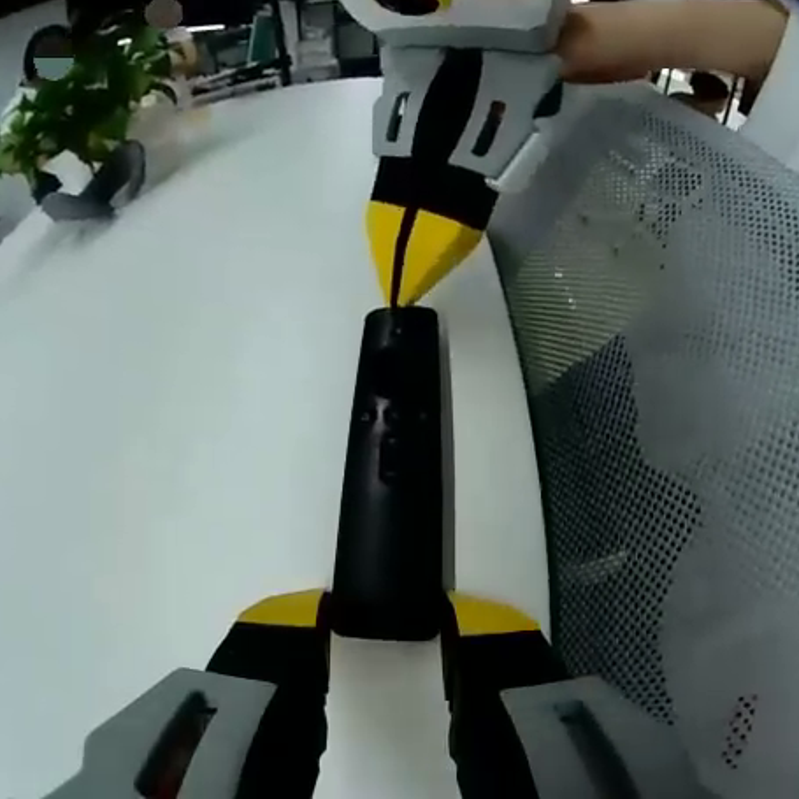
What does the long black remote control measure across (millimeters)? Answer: 34 millimetres
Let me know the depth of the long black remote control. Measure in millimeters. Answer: 107 millimetres
